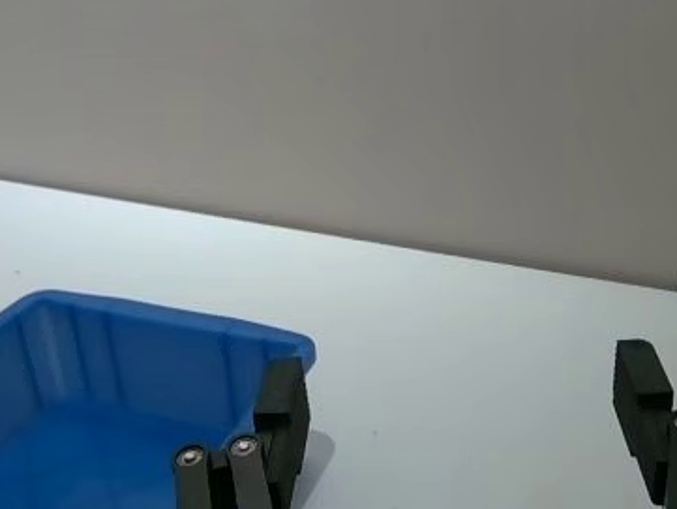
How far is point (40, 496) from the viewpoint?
408 mm

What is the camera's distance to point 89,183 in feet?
2.428

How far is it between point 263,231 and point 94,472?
10.90 inches

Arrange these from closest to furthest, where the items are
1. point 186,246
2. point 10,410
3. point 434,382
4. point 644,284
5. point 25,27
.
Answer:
point 10,410, point 434,382, point 644,284, point 186,246, point 25,27

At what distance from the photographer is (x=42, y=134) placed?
736mm

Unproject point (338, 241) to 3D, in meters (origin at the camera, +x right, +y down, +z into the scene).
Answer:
(0.002, -0.012, 0.635)

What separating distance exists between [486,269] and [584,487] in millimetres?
222

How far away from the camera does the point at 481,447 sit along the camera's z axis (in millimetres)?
425

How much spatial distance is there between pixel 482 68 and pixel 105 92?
1.141 ft

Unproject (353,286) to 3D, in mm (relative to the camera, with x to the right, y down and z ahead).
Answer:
(13, 24, 576)

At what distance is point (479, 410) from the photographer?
1.480 feet

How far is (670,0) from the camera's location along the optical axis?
1.503 ft

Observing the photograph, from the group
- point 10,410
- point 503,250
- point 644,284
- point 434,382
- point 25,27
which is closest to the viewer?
point 10,410

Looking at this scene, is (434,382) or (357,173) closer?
(434,382)

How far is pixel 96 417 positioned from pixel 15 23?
1.334 ft

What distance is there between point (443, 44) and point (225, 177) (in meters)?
0.241

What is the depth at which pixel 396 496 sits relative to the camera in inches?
15.71

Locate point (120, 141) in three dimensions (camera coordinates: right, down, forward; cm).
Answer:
(-19.7, -10.5, 70.3)

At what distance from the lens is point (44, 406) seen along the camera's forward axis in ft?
1.511

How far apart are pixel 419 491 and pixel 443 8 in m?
0.332

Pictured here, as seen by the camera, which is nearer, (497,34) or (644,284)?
(497,34)

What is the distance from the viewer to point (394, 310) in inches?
21.51
